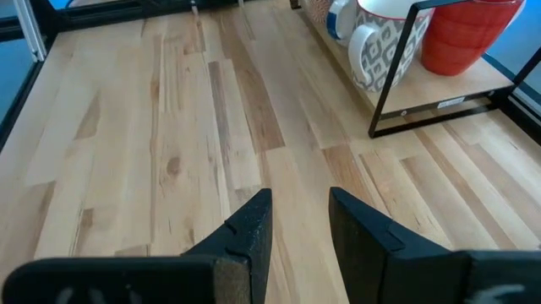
Measured from the fingertips, the mug seen at <378, 21> is 26 cm away.
The distance separating the handle seen at <365, 32> from the fingertips is 25 cm.
